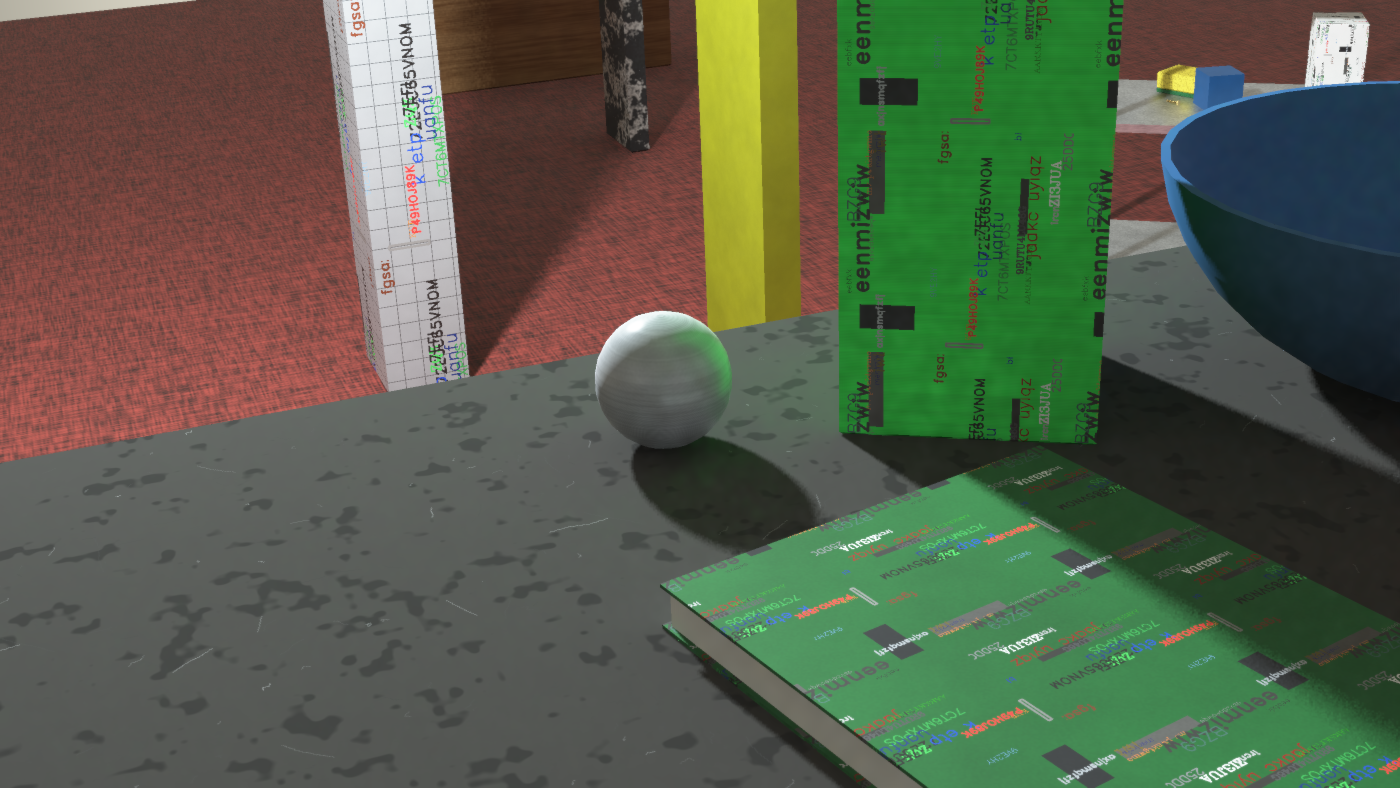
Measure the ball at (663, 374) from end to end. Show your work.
Real size: about 3.9 cm
Edge pixels: (663, 311), (663, 448)
Size in the image = 448 - 311 = 137 px
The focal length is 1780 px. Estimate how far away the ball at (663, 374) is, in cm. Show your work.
Depth = focal length * real size / size in the image = 1780 * 3.9 / 137 = 50.7 cm
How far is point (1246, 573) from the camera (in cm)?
41.8
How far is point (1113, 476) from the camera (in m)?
0.493
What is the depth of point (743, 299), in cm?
204.1
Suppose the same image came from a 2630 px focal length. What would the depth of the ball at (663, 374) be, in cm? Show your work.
Depth = focal length * real size / size in the image = 2630 * 3.9 / 137 = 74.9 cm
